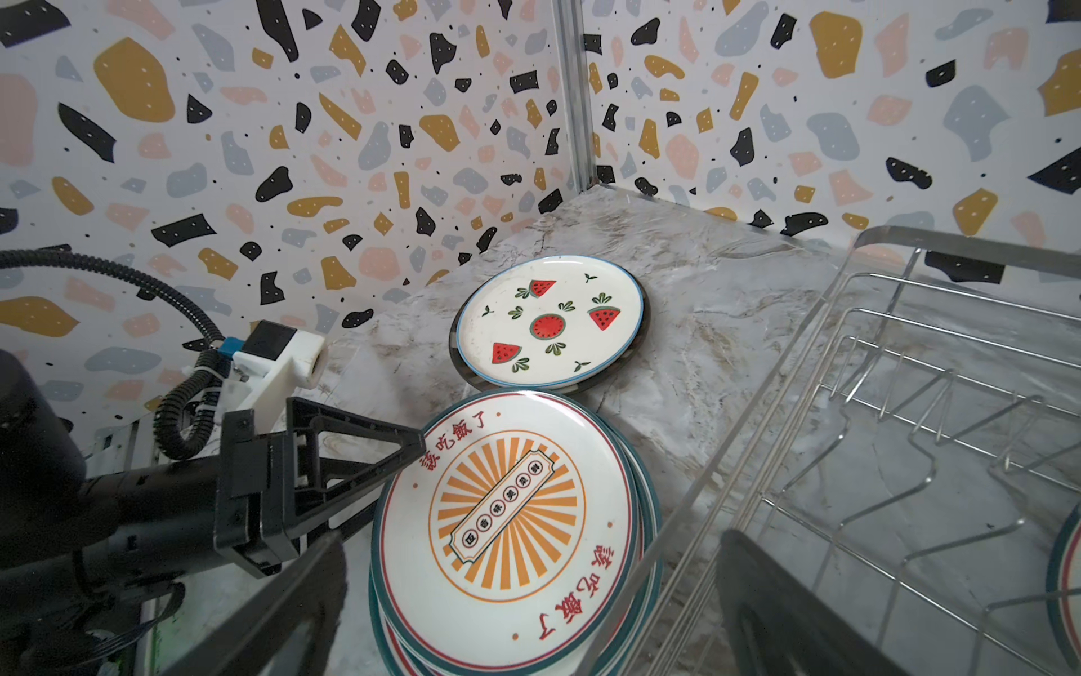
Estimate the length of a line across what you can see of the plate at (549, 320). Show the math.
Real size ≈ 20.8 cm
Opposite edges: (455, 322), (641, 322)
Apparent size = 641 - 455 = 186 px
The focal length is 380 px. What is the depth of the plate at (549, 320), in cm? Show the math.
Depth = focal length * real size / apparent size = 380 * 20.8 / 186 = 42.5 cm
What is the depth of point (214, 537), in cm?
17.3
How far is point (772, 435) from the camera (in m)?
0.301
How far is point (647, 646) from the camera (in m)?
0.227
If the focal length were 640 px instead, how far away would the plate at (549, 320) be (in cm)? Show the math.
Depth = focal length * real size / apparent size = 640 * 20.8 / 186 = 71.6 cm
